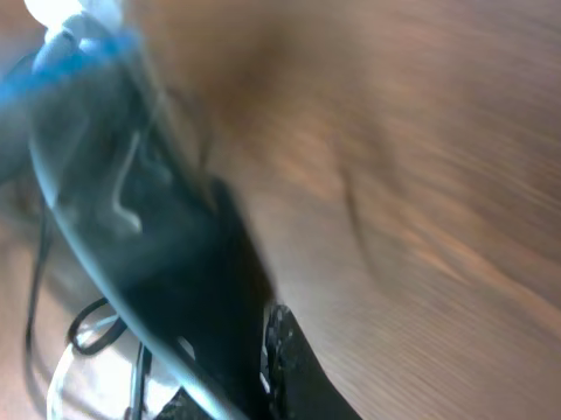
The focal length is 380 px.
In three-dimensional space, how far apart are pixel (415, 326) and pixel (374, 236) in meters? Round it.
0.07 m
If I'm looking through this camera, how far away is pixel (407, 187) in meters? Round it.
0.31 m
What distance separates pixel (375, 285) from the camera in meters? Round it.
0.30 m
